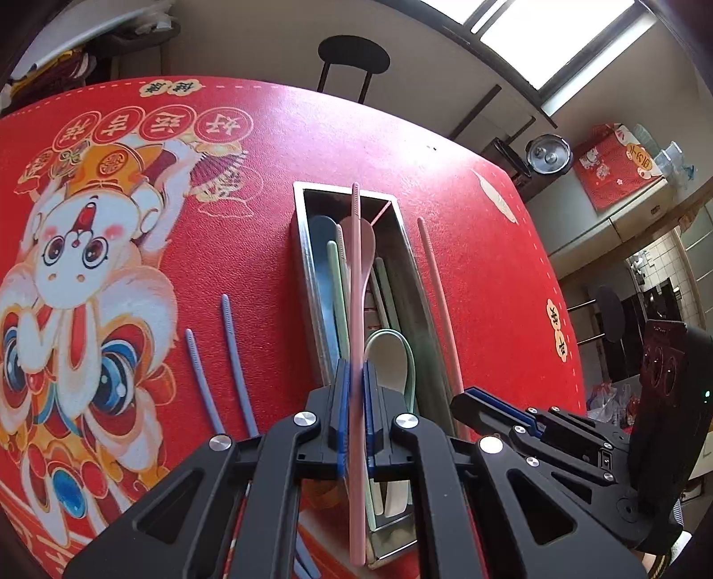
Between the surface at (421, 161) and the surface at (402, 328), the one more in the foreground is the surface at (402, 328).
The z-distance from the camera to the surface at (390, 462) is 6.5 centimeters.
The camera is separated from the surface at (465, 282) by 30.6 centimeters.
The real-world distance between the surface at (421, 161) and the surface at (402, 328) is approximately 28.5 centimeters.
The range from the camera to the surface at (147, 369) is 14.1 centimeters.
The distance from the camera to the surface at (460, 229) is 34.7 centimeters.
